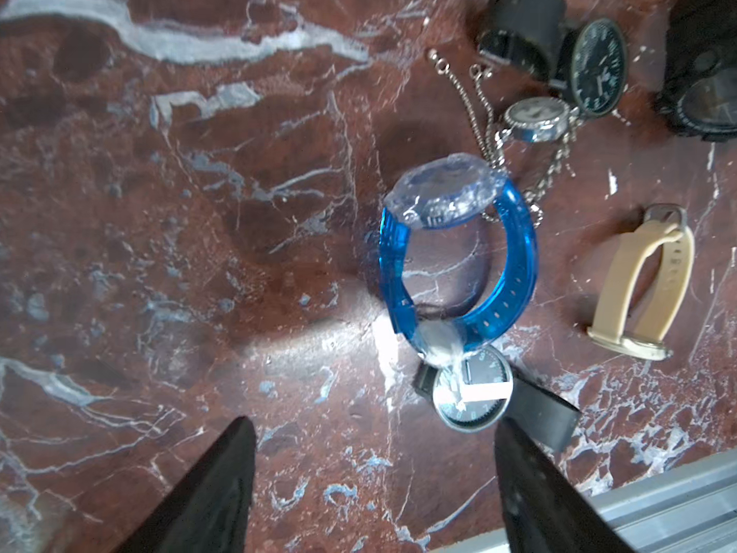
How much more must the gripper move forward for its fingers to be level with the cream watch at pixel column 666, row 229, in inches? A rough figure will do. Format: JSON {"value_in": 4}
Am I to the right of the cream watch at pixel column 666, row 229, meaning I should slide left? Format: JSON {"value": false}
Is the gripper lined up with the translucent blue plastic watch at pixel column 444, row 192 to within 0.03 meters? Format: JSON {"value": false}
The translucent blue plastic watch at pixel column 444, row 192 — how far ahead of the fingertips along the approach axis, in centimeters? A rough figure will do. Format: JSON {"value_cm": 5}
